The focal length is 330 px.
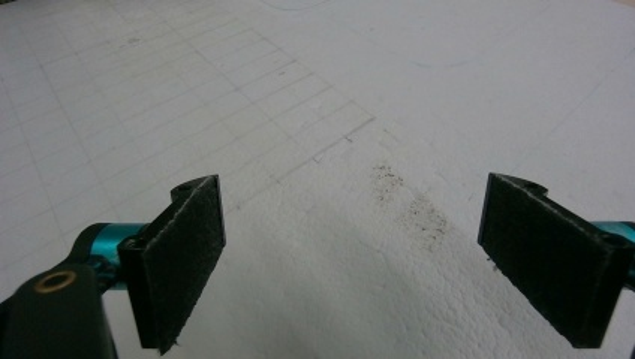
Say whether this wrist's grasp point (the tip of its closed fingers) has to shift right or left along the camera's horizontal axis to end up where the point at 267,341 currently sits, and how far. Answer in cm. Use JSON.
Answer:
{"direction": "left", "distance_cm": 2.8}

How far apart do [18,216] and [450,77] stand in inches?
10.13

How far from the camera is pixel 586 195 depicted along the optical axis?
0.160 meters

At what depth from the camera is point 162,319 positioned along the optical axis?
0.067m

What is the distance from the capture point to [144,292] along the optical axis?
63 mm

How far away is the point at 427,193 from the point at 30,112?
243mm

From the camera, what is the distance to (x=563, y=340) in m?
0.122

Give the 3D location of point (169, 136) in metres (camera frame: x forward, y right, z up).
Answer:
(0.188, -0.085, 0.024)

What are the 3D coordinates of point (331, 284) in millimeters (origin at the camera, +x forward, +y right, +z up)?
(135, 6, -44)

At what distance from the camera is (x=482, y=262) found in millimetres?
140

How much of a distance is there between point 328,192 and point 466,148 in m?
0.082

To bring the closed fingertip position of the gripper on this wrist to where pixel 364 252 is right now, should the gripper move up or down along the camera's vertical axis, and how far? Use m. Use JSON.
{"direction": "down", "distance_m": 0.026}

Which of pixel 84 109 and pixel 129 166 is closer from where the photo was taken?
pixel 129 166

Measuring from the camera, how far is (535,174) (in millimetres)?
168

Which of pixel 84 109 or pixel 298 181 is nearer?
pixel 298 181

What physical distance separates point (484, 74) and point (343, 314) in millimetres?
186

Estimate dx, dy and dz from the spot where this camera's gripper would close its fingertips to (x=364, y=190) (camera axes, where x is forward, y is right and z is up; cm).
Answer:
(5.1, 1.5, 0.1)

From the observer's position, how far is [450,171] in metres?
0.170

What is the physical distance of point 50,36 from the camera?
258 millimetres

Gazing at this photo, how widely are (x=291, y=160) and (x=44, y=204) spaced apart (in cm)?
12.5

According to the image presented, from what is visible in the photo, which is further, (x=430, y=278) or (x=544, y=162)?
(x=544, y=162)

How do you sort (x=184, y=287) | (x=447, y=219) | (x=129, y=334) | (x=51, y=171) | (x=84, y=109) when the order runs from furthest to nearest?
(x=84, y=109) > (x=51, y=171) > (x=447, y=219) > (x=129, y=334) > (x=184, y=287)

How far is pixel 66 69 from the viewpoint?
0.231 metres

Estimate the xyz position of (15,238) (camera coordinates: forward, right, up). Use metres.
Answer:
(0.150, -0.140, -0.028)

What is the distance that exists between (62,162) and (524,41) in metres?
0.318

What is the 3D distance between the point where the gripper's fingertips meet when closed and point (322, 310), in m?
0.049

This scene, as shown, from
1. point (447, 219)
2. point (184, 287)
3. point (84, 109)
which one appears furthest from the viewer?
point (84, 109)
